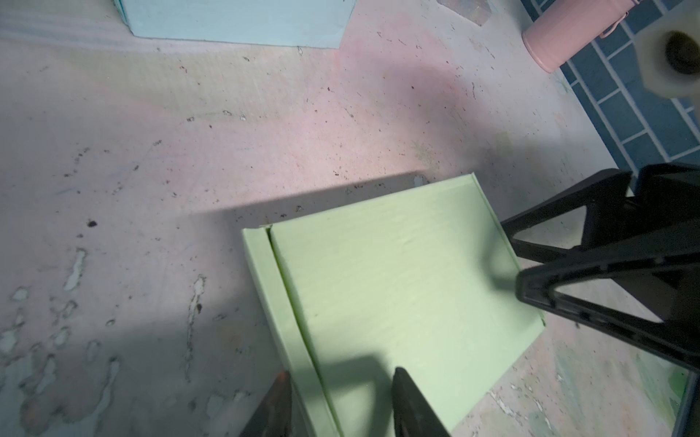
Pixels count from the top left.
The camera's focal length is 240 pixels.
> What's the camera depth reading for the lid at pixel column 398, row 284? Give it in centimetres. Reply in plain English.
Looking through the camera, the lid at pixel column 398, row 284 is about 11.7cm away.
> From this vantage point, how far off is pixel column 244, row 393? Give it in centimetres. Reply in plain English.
Looking through the camera, pixel column 244, row 393 is about 11.3cm away.
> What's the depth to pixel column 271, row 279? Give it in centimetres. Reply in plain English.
From the viewpoint of this photo, pixel column 271, row 279 is 9.3cm away.
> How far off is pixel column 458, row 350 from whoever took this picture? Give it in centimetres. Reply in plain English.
In this image, the depth of pixel column 458, row 350 is roughly 12.0cm.
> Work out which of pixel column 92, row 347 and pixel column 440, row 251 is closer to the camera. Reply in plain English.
Looking at pixel column 92, row 347 and pixel column 440, row 251, what sits nearer the lens is pixel column 92, row 347.
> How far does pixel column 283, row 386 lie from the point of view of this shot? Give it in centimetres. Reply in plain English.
Seen from the camera, pixel column 283, row 386 lies at a depth of 8.4cm.
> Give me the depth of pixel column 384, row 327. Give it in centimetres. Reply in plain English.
The range from the camera to pixel column 384, row 327 is 10.6cm.
